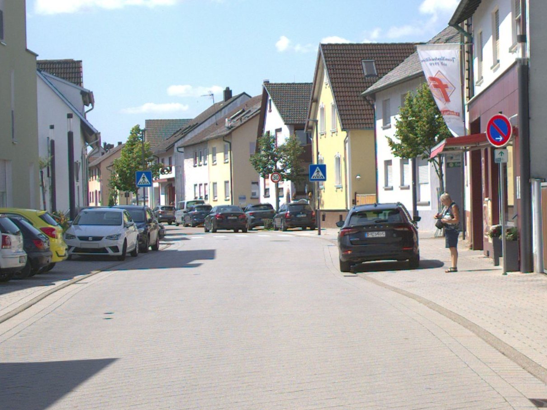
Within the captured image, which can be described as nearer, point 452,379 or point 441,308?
point 452,379

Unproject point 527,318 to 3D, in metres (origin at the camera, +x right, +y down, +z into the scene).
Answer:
(3.21, 1.43, 19.53)

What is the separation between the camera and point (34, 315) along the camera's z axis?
22973 mm

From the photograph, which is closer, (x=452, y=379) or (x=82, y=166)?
(x=452, y=379)

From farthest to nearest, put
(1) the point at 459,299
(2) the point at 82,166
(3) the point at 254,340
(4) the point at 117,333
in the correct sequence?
1. (2) the point at 82,166
2. (1) the point at 459,299
3. (4) the point at 117,333
4. (3) the point at 254,340

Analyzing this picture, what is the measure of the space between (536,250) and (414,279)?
104 inches

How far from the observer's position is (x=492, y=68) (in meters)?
41.7

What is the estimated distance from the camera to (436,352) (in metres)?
16.1

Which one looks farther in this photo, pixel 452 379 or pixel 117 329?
pixel 117 329

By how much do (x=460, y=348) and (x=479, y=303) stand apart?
6.20m

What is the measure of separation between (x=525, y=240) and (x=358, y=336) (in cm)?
1255

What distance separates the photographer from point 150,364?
1526 centimetres

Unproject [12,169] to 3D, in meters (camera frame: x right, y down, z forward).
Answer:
(-7.91, -1.06, 47.05)

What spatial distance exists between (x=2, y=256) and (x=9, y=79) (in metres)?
17.1

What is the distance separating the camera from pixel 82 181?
65.7 metres

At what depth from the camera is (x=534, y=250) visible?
2943 cm

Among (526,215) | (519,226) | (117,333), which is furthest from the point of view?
(519,226)

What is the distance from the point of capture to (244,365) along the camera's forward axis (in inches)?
587

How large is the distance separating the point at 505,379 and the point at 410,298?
11.5 meters

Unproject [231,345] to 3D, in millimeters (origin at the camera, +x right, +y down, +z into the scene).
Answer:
(-464, 1533, 17047)

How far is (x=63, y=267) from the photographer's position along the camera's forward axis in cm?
3719

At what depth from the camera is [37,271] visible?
33.4 meters

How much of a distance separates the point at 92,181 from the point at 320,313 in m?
45.0
